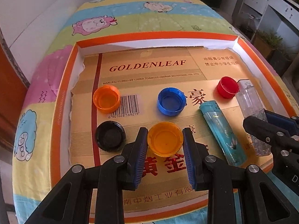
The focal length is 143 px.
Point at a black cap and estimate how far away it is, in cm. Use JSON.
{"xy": [110, 136], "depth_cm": 12.2}
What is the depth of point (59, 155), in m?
0.098
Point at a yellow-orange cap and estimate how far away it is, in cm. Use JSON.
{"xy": [165, 142], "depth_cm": 11.7}
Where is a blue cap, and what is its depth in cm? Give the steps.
Position in the image: (171, 102)
Edge pixels: (171, 87), (171, 116)
Size in the image = 116 - 87 = 29 px
Real size: about 3.3 cm
Depth = focal length * real size / size in the image = 143 * 3.3 / 29 = 16.3 cm
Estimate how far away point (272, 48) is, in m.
0.981
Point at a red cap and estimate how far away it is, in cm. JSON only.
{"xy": [227, 86], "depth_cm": 18.6}
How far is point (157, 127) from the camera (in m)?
0.118
